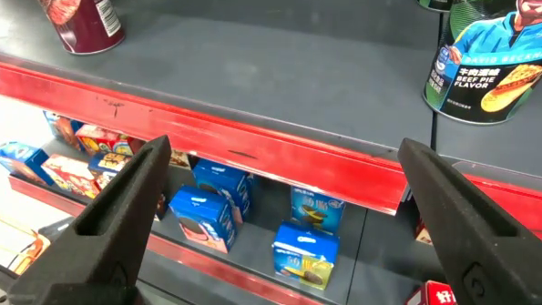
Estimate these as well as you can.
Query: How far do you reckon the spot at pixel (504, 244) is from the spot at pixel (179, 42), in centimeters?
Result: Around 34 cm
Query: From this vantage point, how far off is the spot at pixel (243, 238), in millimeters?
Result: Around 609 mm
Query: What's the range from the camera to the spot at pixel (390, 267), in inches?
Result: Around 22 in
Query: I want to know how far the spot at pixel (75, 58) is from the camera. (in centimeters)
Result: Around 32 cm
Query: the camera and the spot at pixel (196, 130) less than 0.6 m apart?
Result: Yes
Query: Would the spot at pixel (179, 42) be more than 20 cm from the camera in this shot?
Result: Yes
